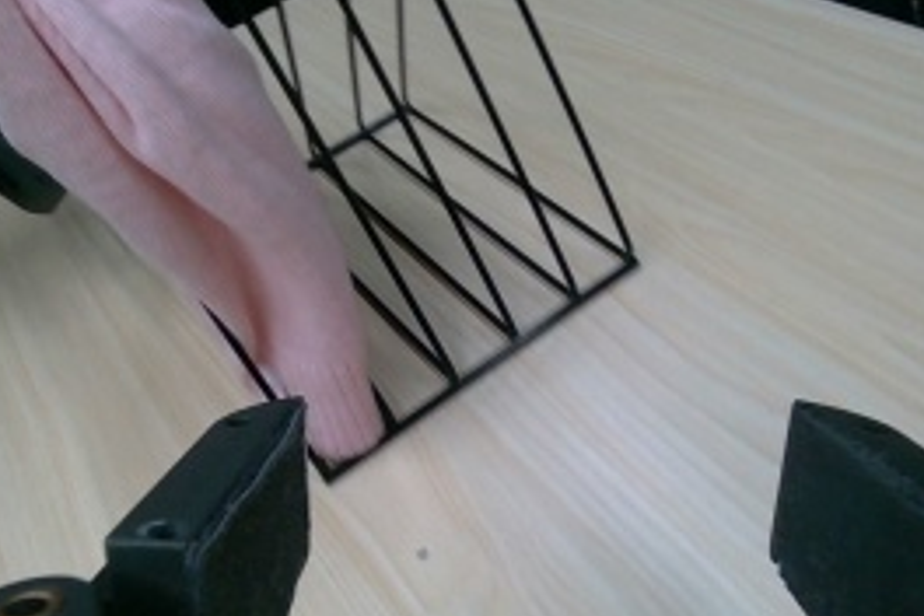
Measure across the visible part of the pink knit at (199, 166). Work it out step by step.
Actual size: about 5.8 cm
Edges: (121, 233), (270, 106)
Size in pixels = sqrt((270 - 121)^2 + (233 - 106)^2) = 196 px
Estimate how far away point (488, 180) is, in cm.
38.4
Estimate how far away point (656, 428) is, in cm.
28.0
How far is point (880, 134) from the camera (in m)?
0.35
